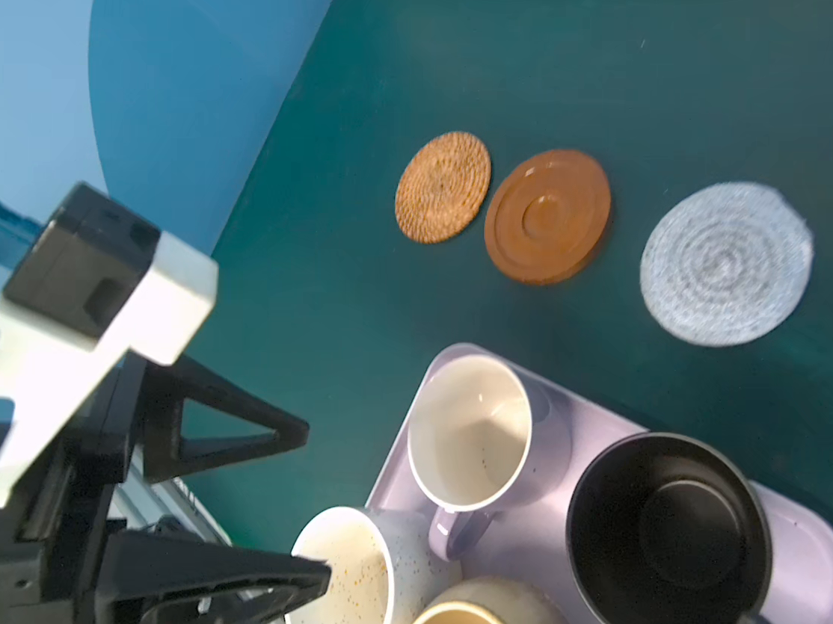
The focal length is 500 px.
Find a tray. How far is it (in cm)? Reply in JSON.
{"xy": [519, 551], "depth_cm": 36.1}
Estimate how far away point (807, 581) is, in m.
0.28
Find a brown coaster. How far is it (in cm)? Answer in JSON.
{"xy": [445, 180], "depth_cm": 48.2}
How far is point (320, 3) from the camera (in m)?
0.67
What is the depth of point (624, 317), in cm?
36.8
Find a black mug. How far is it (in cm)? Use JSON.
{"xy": [669, 538], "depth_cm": 30.9}
